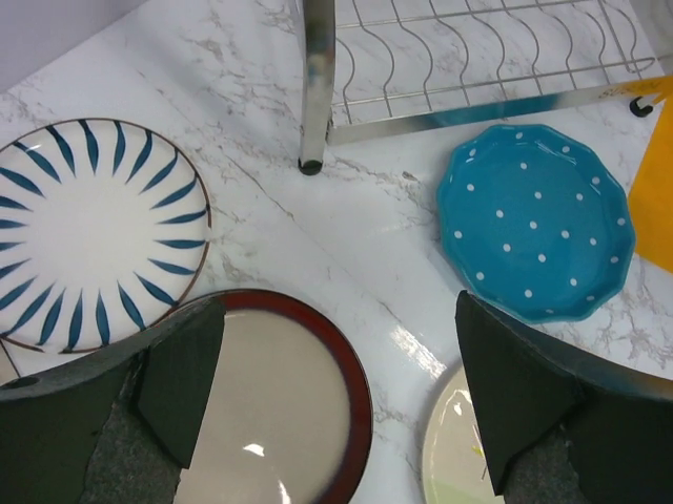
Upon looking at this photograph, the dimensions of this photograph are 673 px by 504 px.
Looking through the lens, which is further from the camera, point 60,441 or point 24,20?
point 24,20

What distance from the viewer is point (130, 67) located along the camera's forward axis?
396mm

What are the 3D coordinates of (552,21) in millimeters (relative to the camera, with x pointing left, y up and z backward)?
(-246, 272, -476)

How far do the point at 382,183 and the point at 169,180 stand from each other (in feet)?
0.638

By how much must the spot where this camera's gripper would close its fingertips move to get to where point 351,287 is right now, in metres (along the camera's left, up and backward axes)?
(-0.010, -0.011, -0.220)

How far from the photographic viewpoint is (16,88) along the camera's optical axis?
37.7 centimetres

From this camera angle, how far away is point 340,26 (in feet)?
1.425

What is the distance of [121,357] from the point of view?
0.289ft

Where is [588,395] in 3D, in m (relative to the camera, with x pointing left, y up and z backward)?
(-0.042, -0.024, -0.069)

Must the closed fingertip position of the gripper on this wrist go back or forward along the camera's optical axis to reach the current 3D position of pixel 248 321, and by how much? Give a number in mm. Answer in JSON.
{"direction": "forward", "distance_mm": 194}

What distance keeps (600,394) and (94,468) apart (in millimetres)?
87

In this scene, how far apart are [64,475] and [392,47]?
0.464m

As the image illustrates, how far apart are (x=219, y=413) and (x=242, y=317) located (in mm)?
78

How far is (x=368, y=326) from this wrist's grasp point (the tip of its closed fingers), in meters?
0.220

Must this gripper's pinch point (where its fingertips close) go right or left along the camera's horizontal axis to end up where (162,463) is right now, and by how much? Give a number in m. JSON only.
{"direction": "left", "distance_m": 0.042}

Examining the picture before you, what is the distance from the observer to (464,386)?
35.8 centimetres

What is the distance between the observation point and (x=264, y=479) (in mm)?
323

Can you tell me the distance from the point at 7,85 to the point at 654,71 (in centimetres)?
67.9

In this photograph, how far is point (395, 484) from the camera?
1.095 feet

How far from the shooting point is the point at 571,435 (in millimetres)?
74

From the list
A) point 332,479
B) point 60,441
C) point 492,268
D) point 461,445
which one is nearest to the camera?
point 60,441

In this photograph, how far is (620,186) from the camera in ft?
1.317

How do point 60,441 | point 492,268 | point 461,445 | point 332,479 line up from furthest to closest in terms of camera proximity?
1. point 492,268
2. point 461,445
3. point 332,479
4. point 60,441

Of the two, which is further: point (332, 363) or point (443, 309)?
point (443, 309)

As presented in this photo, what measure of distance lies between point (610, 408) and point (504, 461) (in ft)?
0.166

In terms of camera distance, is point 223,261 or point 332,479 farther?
point 223,261

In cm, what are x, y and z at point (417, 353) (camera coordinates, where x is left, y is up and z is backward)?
(-6.6, -8.7, -36.2)
